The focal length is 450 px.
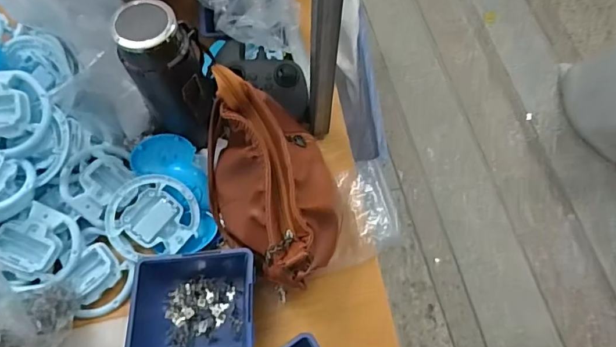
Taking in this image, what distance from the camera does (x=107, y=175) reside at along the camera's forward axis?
22.28 inches

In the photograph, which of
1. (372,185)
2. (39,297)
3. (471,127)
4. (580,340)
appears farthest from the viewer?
(471,127)

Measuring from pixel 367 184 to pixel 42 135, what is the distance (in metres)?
0.396

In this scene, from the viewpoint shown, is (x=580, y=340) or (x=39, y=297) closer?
(x=39, y=297)

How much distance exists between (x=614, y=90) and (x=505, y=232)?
47.7cm

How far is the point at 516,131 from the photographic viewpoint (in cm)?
136.1

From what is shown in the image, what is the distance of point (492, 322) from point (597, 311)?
0.909 ft

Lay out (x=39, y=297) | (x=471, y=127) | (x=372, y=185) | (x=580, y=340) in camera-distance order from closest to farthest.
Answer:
(x=39, y=297), (x=372, y=185), (x=580, y=340), (x=471, y=127)

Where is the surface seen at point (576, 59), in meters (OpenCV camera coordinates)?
(0.889, -0.378, 1.419)

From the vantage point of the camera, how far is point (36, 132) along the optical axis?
1.783ft

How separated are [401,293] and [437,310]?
0.103 m

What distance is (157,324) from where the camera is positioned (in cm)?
53.6

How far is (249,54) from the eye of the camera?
0.648 meters

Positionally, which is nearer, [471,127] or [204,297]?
[204,297]

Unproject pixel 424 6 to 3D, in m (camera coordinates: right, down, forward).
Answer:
(0.414, -0.592, 1.552)

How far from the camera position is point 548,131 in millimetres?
1338

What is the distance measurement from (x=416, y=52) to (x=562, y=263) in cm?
78.3

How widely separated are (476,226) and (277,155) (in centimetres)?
95.9

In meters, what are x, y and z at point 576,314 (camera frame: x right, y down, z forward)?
(0.710, 0.372, 1.150)

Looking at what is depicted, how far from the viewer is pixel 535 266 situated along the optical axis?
120.4cm

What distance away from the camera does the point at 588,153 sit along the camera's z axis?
1258mm

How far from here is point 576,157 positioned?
1.269 metres

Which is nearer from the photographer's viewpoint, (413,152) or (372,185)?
(372,185)
